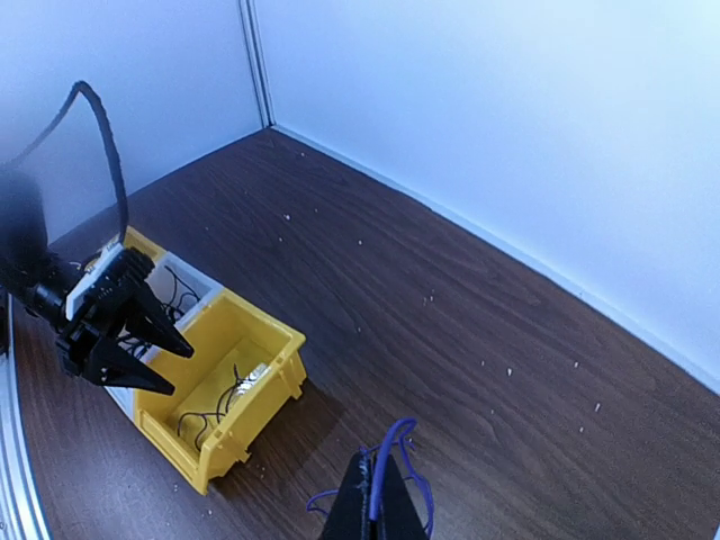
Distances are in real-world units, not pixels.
Straight-line distance, the spot at pixel x=496, y=303 to the spot at pixel x=434, y=57: 0.348 m.
Straight-line distance, the spot at pixel x=374, y=57 to the spot at pixel x=457, y=303: 0.413 m.
Straight-line distance, the spot at pixel x=545, y=174 to the spot at pixel x=277, y=372: 0.399 m.
Of the spot at pixel x=545, y=174 and the spot at pixel x=277, y=372, the shallower in depth is the spot at pixel x=277, y=372.
Seen from the camera, the spot at pixel x=457, y=303 lies at a depth of 0.470 m.
